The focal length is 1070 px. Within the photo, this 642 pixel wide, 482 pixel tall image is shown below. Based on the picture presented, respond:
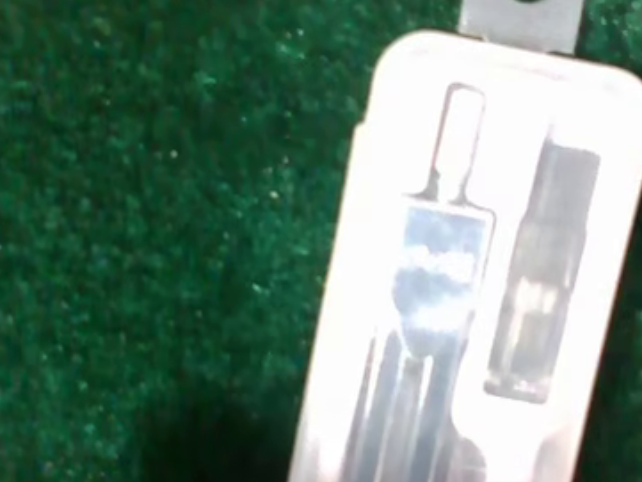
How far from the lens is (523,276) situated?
5.38 inches

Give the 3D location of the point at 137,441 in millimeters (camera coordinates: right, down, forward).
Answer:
(-26, 29, 154)

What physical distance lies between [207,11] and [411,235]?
1.69 inches

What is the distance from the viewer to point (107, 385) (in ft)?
0.503

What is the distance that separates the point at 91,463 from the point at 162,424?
0.012m

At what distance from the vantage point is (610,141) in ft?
0.442

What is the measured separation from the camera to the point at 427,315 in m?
0.138

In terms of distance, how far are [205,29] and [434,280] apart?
0.155 feet

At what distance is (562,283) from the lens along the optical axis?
0.447ft

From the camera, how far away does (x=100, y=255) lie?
15.2 cm

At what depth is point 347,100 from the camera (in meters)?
0.149

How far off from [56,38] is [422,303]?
0.204ft

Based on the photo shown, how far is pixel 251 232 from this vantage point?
0.151m

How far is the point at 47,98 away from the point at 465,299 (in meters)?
0.064

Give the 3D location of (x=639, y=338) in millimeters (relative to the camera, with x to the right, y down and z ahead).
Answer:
(45, 14, 152)

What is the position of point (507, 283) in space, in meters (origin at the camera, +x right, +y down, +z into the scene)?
(0.024, 0.005, 0.137)

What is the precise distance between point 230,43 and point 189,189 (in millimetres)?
21

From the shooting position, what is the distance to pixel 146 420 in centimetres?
15.3
